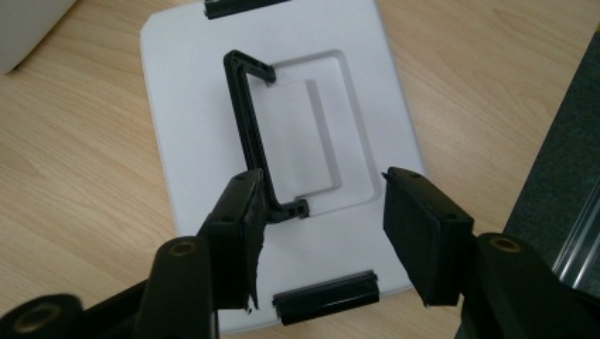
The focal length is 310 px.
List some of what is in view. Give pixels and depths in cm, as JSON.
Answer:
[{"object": "handle", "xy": [248, 127], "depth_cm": 17.2}]

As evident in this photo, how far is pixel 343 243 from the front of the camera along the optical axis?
204 mm

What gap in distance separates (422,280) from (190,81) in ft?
0.651

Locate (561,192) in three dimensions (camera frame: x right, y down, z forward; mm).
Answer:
(796, 68, 924)

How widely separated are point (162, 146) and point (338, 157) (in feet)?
0.406

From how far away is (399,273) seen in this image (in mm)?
202

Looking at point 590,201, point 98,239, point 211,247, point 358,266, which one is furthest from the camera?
point 590,201

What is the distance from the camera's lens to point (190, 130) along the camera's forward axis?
8.43 inches

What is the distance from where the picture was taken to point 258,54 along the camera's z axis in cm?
21.7

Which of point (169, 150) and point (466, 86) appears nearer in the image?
point (169, 150)

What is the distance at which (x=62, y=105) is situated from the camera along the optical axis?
9.41 inches

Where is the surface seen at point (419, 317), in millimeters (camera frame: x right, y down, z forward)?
(89, 108, 224)

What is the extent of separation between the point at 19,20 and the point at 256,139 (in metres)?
0.199

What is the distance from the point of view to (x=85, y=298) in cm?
22.7

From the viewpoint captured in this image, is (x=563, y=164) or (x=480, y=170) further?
(x=563, y=164)

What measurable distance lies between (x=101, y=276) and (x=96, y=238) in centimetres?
2.9

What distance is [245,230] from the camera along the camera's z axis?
73 millimetres

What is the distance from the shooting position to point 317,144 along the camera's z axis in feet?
0.692
